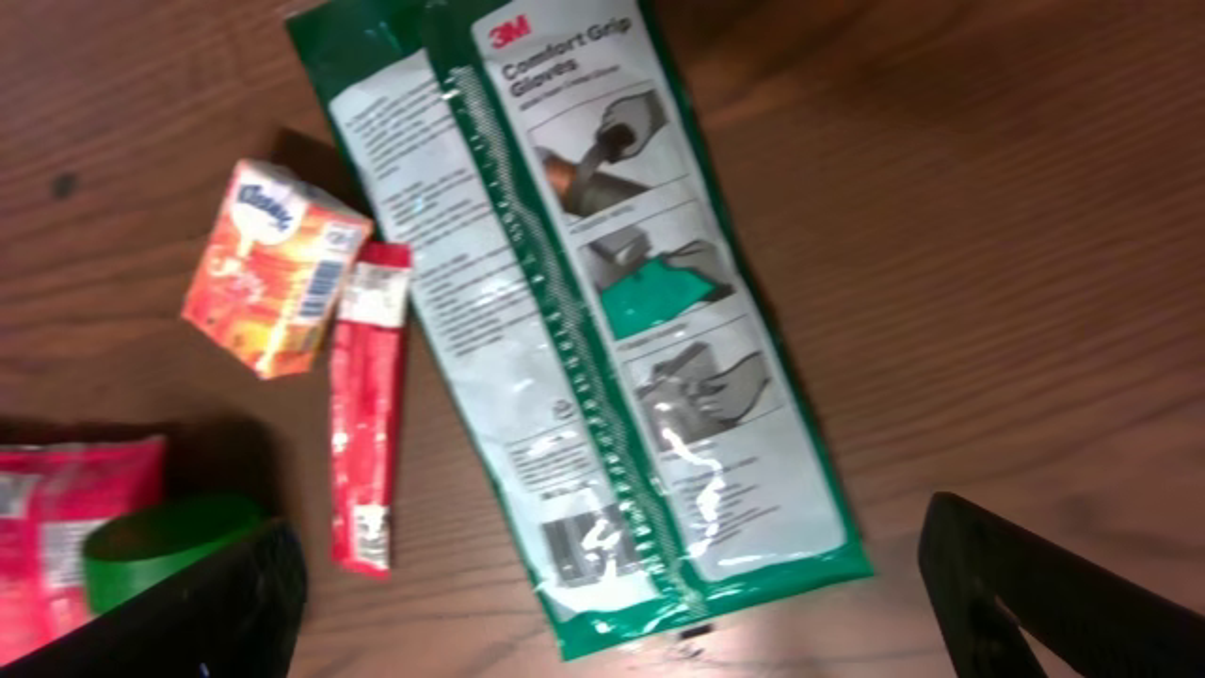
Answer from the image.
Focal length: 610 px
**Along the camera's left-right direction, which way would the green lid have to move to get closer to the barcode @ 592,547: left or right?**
Right

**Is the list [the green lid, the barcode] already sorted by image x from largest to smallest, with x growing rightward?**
No

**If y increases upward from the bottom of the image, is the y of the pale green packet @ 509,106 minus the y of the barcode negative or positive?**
Positive

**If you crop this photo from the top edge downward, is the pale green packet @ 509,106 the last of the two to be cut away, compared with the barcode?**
No

